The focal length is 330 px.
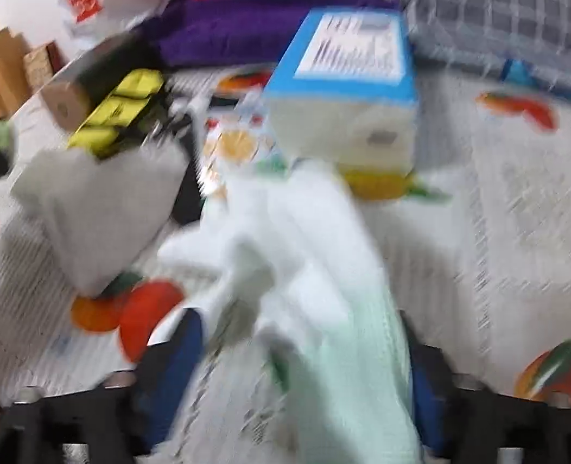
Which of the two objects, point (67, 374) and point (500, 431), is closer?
point (500, 431)

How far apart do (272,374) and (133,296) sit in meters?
0.092

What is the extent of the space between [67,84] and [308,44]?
0.773 feet

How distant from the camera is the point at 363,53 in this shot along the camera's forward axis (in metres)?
0.194

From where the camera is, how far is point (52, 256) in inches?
7.97

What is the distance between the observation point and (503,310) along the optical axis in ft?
0.457

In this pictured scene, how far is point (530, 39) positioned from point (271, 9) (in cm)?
38.0

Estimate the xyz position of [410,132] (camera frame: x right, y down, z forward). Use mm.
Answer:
(70, -56, 173)

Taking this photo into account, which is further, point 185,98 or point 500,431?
point 185,98

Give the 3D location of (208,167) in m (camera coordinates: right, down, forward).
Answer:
(-0.050, -0.041, 0.209)

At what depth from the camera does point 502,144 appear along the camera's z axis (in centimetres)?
20.9

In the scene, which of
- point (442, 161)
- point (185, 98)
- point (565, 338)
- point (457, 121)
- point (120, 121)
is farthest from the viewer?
point (185, 98)

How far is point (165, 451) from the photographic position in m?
0.122

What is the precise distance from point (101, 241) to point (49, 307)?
2.36 inches

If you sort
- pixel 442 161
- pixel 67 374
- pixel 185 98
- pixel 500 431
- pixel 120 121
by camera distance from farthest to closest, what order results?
pixel 185 98 → pixel 120 121 → pixel 442 161 → pixel 67 374 → pixel 500 431

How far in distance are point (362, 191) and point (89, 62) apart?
306 millimetres

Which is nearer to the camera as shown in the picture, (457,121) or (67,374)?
(67,374)

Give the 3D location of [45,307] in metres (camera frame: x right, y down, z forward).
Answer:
(-0.160, 0.051, 0.177)

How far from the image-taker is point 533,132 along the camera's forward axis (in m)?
0.214

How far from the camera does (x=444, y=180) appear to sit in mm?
195

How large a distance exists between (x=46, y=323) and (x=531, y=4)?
605 mm

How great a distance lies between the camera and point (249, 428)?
12.6cm

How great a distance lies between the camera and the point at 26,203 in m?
0.227
